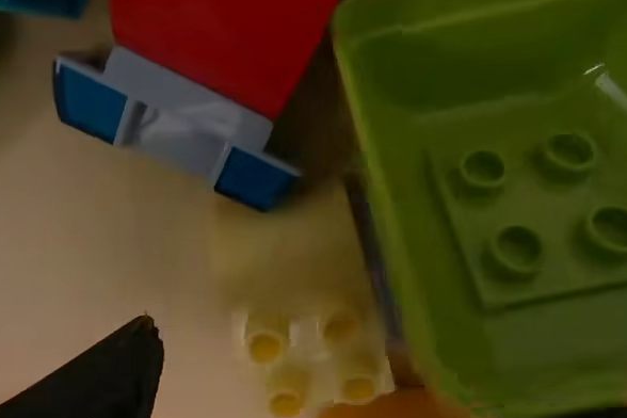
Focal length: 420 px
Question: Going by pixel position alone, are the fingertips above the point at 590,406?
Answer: yes

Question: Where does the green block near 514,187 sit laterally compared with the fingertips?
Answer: right 3.9 centimetres

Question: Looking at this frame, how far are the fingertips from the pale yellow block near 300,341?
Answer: 0.4 centimetres

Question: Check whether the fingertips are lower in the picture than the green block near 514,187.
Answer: yes

